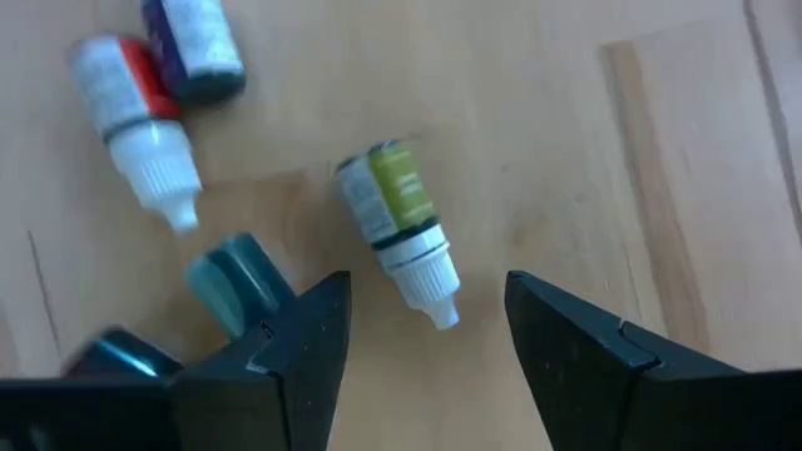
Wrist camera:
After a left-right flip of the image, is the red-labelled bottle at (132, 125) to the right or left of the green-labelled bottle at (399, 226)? right
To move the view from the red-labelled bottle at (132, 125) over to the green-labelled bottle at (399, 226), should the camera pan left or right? right
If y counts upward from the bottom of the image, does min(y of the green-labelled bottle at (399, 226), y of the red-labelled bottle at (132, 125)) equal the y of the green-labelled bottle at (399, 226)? yes
